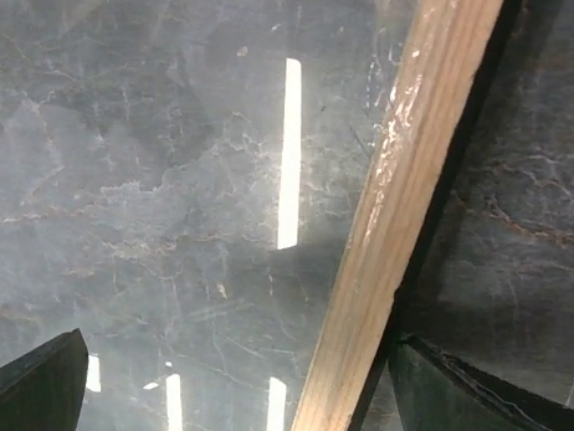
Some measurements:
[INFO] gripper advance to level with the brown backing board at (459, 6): 0.035m
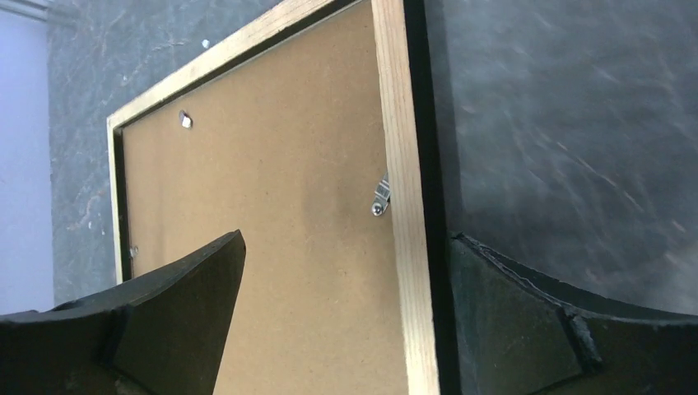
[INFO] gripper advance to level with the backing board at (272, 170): 0.070m
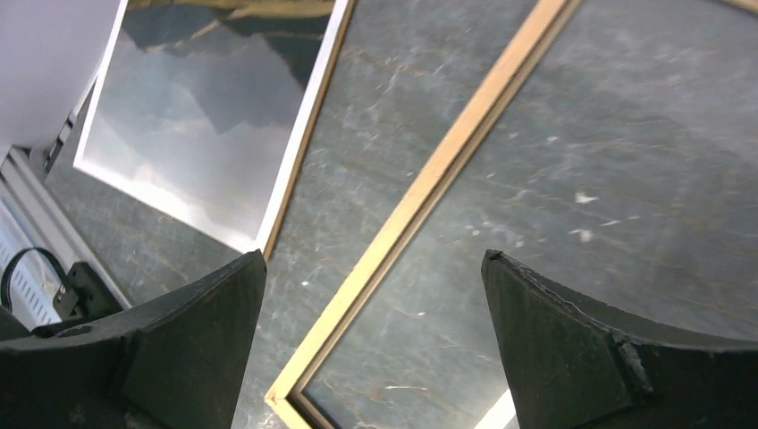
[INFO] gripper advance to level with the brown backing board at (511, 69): 0.172m
